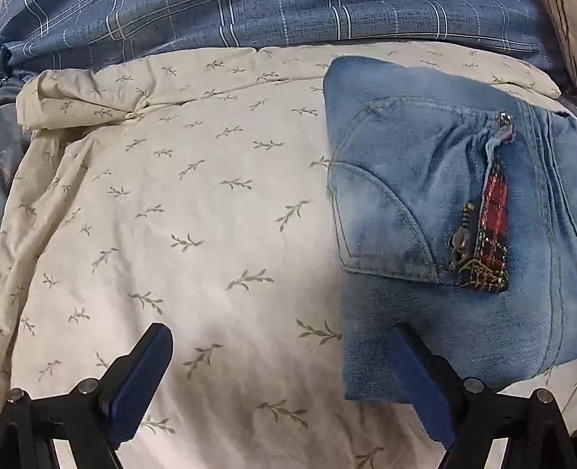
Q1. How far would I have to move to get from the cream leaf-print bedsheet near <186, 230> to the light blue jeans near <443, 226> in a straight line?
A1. 15.7 centimetres

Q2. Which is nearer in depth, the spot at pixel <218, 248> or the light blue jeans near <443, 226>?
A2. The light blue jeans near <443, 226>

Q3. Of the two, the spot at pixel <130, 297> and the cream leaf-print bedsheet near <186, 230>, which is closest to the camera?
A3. The spot at pixel <130, 297>

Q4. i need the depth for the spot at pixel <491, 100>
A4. 14.2 centimetres

